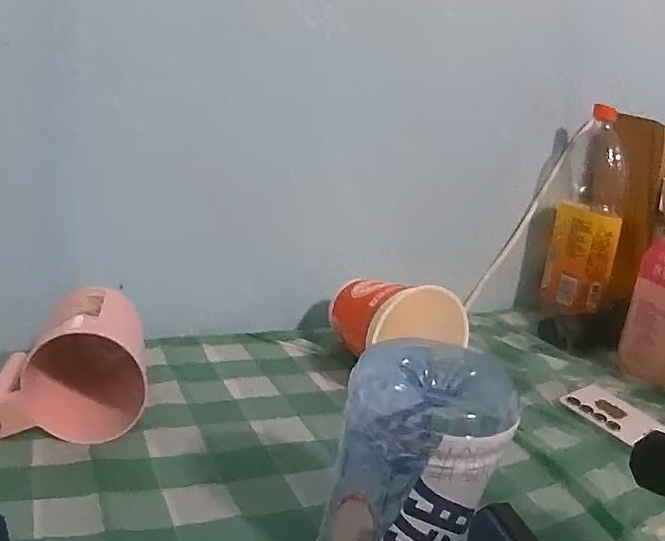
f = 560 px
> Which is the far one, the spot at (x=660, y=286) or the spot at (x=68, y=411)?
Between the spot at (x=660, y=286) and the spot at (x=68, y=411), the more distant from the lens is the spot at (x=660, y=286).
> Along the camera's viewing axis, how much farther is the spot at (x=340, y=166) than the spot at (x=66, y=145)? (in centimetres) Round it.
The front-to-back separation from the spot at (x=66, y=145) back to the spot at (x=340, y=166) is 12 cm.
> What distance is the spot at (x=263, y=218) from the camera at? (in centimetres) Round it.
The distance from the camera to the spot at (x=263, y=218) is 47 cm.
> Looking at this photo, would you say the spot at (x=508, y=464) is nearer to the camera than the spot at (x=634, y=61)? True or false?
true
> How far would I have to move to get from the spot at (x=68, y=411) to the spot at (x=66, y=145) in a straight line? (in centimetres) Round it.
The spot at (x=68, y=411) and the spot at (x=66, y=145) are 20 cm apart.
